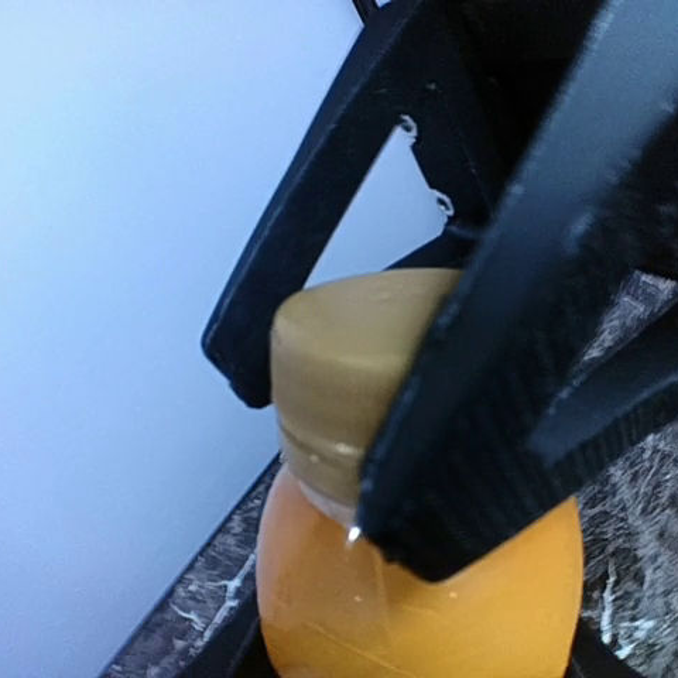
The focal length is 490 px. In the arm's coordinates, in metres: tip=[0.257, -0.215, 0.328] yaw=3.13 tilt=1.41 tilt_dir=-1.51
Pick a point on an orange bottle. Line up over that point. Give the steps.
Orange bottle: pixel (343, 613)
Spot straight below the gripper: (402, 597)
Error right in the image ≈ 0.006 m, ignoring height (the point only appears left of the landing spot because of the viewpoint)
Error up in the image ≈ -0.019 m
Image right, in the arm's axes = (cos(yaw), sin(yaw)) = (cos(3.13), sin(3.13)) = (-1.000, 0.012)
Image up, in the arm's axes = (-sin(yaw), cos(yaw)) = (-0.012, -1.000)
Move = error right · image right + error up · image up = 0.006 · (-1.000, 0.012) + (-0.019) · (-0.012, -1.000) = (-0.006, 0.019) m
Target = tip + move = (0.257, -0.215) + (-0.006, 0.019) = (0.251, -0.196) m
Distance to move = √((-0.006)² + 0.019²) = 0.01992 m
Lined up to begin with (within 0.02 m)? 0.01992 < 0.02, so yes
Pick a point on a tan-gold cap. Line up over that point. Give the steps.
Tan-gold cap: pixel (322, 389)
Spot straight below the gripper: (402, 597)
Error right in the image ≈ 0.016 m, ignoring height (the point only appears left of the landing spot because of the viewpoint)
Error up in the image ≈ -0.005 m, ignoring height (the point only appears above the landing spot because of the viewpoint)
Image right, in the arm's axes = (cos(yaw), sin(yaw)) = (cos(3.13), sin(3.13)) = (-1.000, 0.012)
Image up, in the arm's axes = (-sin(yaw), cos(yaw)) = (-0.012, -1.000)
Move = error right · image right + error up · image up = 0.016 · (-1.000, 0.012) + (-0.005) · (-0.012, -1.000) = (-0.016, 0.005) m
Target = tip + move = (0.257, -0.215) + (-0.016, 0.005) = (0.241, -0.210) m
Distance to move = √((-0.016)² + 0.005²) = 0.017 m
Lined up to begin with (within 0.02 m)? 0.017 < 0.02, so yes
